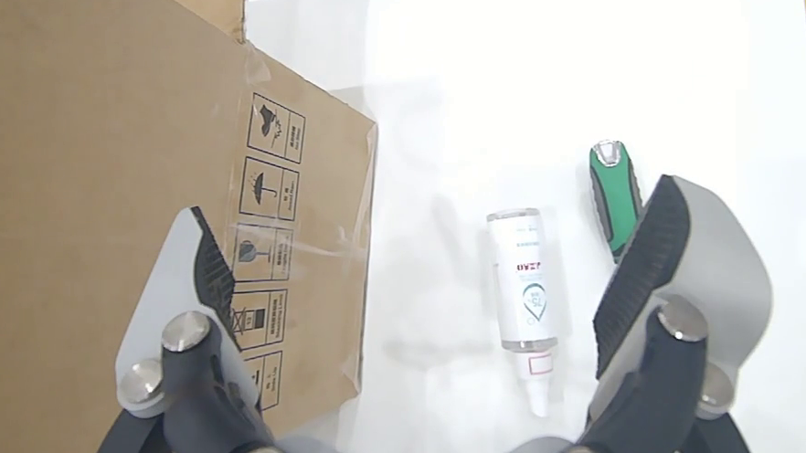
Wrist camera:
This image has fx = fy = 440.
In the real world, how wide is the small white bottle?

0.034 m

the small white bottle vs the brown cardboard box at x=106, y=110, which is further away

the small white bottle

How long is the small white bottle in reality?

0.139 m

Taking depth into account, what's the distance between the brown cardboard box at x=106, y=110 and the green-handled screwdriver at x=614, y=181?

0.281 m

